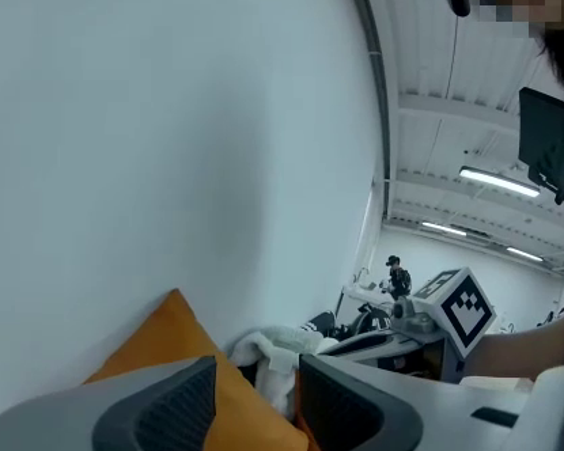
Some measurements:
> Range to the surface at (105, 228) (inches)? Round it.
about 8 in
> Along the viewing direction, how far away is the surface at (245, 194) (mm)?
about 433 mm
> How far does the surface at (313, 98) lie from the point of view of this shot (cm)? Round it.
about 64 cm
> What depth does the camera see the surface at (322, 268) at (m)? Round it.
about 1.08 m
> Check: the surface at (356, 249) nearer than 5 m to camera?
yes
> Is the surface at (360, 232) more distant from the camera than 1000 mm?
yes
